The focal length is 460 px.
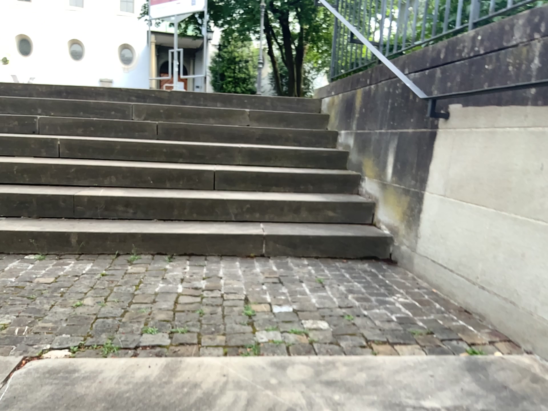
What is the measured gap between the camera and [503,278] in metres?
1.72

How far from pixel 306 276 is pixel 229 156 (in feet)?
4.76

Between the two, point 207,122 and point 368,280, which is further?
point 207,122

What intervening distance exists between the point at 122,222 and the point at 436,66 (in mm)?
1900

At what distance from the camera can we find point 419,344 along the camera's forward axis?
1.64 metres

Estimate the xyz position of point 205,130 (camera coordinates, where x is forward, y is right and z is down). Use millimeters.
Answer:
(3957, -550, -645)

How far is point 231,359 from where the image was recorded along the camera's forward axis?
1447mm

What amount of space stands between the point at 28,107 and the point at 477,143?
3653 mm

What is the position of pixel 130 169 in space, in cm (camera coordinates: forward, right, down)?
(319, -96, -25)

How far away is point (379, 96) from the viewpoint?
310cm

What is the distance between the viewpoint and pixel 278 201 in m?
2.96

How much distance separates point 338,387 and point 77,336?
89 centimetres

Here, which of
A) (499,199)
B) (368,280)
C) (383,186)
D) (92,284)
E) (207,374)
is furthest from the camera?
(383,186)

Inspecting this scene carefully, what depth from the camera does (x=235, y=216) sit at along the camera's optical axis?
283cm

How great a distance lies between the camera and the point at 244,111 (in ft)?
14.3

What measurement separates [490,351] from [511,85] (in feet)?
3.27

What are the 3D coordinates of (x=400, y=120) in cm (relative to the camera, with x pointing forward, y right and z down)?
(274, 78, -51)

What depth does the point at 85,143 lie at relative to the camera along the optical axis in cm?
352

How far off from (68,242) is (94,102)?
2.16 m

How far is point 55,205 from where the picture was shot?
276 cm

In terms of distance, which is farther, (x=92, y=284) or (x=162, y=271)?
(x=162, y=271)

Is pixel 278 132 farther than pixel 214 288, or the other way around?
pixel 278 132

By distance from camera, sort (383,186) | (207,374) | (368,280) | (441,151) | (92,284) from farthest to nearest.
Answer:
(383,186) → (368,280) → (441,151) → (92,284) → (207,374)
